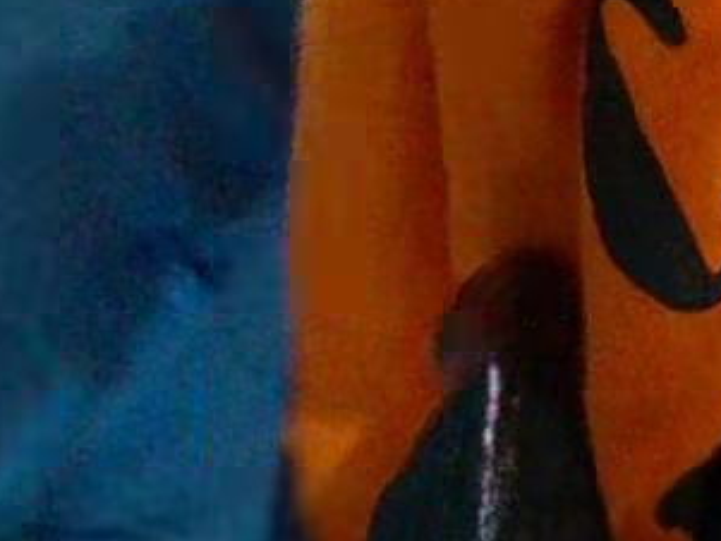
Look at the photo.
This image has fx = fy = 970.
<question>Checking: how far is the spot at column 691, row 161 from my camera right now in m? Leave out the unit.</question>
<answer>0.061</answer>
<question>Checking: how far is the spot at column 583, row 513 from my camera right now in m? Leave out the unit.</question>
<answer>0.063</answer>
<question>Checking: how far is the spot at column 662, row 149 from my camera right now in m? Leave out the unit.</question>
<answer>0.062</answer>
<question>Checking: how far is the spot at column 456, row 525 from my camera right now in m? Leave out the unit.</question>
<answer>0.062</answer>
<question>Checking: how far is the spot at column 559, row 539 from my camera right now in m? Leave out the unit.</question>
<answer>0.062</answer>
